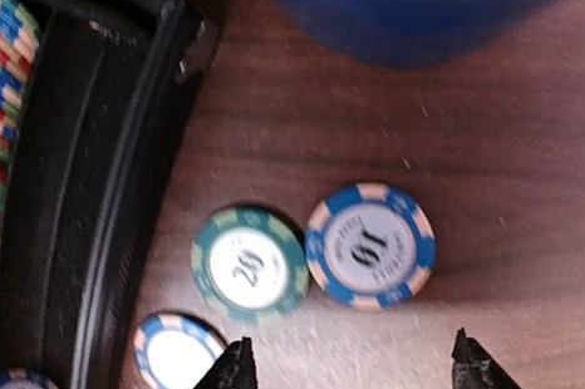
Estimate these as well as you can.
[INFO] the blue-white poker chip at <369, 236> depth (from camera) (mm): 129
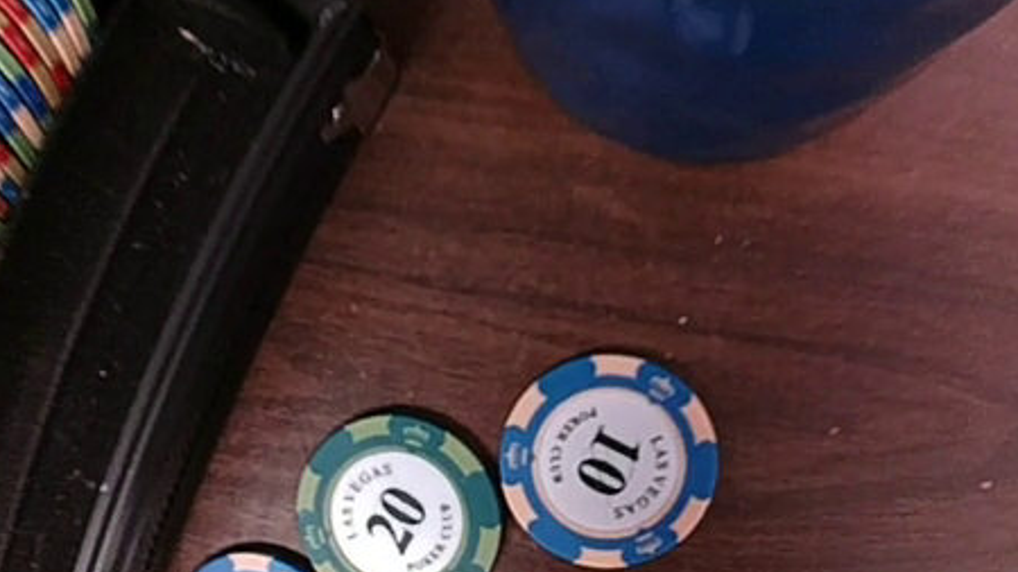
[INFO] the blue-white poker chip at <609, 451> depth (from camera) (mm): 137
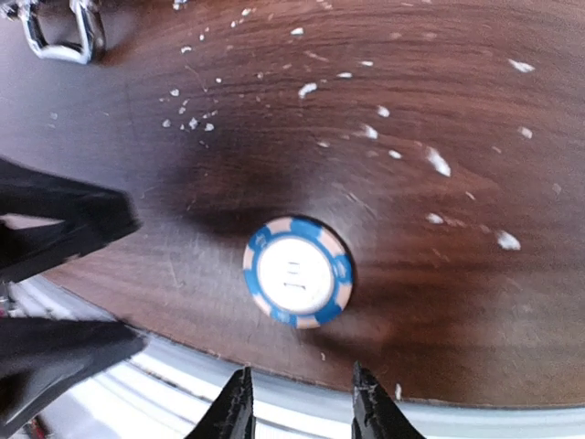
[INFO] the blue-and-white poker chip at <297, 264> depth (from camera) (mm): 105
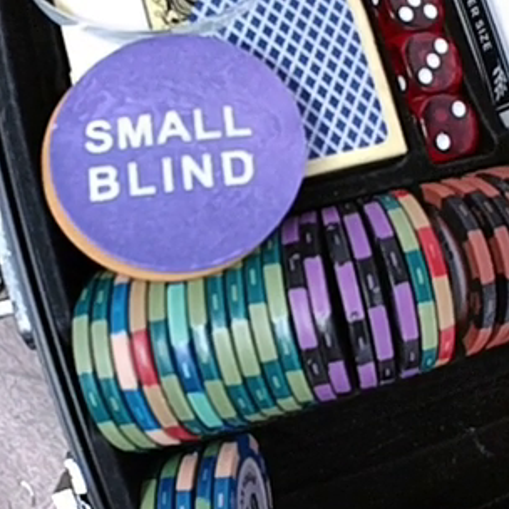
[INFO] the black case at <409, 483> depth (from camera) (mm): 141
